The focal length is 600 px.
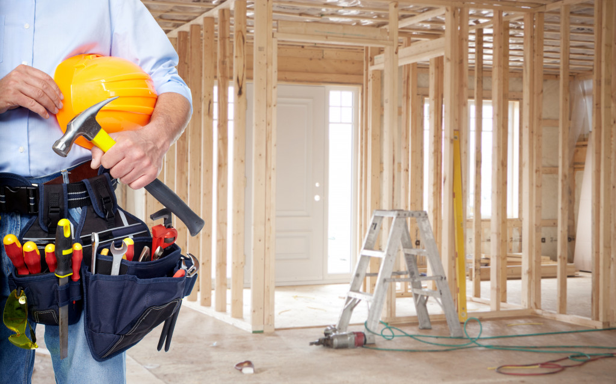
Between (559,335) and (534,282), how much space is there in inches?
34.1

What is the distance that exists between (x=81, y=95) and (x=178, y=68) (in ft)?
18.0

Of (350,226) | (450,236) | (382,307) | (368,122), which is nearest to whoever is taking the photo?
(382,307)

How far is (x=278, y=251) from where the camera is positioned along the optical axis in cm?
743

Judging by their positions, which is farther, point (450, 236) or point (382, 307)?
point (450, 236)

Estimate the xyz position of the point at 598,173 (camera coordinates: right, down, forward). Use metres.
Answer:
(2.55, -0.16, 5.28)

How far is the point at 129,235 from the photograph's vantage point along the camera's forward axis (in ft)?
3.50

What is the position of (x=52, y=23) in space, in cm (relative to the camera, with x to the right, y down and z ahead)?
(-46, -30, 108)

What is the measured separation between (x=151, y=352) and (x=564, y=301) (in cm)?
372

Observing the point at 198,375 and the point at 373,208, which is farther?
the point at 373,208

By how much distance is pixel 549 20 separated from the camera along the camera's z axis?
6566 mm

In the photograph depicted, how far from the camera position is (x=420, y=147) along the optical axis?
8102mm

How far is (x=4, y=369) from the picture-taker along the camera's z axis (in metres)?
1.03

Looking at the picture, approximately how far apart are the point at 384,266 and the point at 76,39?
12.6 ft

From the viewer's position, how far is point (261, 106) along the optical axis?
4.95 metres

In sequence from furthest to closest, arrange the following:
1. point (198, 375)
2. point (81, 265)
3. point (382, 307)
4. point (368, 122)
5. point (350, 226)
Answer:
point (350, 226)
point (368, 122)
point (382, 307)
point (198, 375)
point (81, 265)

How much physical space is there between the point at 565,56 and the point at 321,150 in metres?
3.13

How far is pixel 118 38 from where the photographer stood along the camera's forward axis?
115 centimetres

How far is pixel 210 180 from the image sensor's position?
5934 mm

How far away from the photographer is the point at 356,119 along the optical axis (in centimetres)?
778

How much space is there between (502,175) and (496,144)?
31 centimetres

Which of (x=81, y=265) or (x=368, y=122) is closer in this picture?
(x=81, y=265)

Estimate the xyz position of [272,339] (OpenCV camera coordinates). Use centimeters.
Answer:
(-28, 118, 479)
